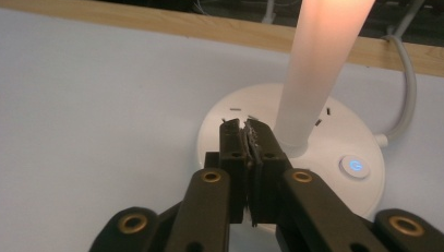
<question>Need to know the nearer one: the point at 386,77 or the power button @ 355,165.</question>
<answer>power button @ 355,165</answer>
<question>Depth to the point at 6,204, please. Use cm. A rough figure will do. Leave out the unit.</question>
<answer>15</answer>
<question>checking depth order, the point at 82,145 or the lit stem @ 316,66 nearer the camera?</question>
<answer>lit stem @ 316,66</answer>
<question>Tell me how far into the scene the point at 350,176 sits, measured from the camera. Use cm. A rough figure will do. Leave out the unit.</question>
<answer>14</answer>
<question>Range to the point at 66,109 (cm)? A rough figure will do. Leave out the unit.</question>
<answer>21</answer>
